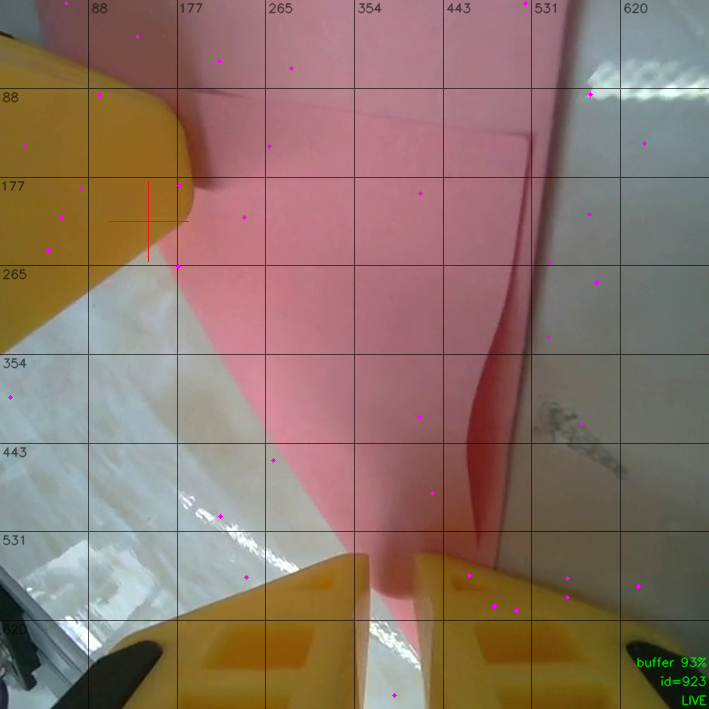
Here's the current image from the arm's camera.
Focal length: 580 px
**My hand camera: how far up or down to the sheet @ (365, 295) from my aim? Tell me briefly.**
Target offset 47 millimeters up.

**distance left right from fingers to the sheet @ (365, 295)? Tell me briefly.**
About 4 millimeters to the left, I think.

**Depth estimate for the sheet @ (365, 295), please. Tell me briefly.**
Roughly 76 millimeters.

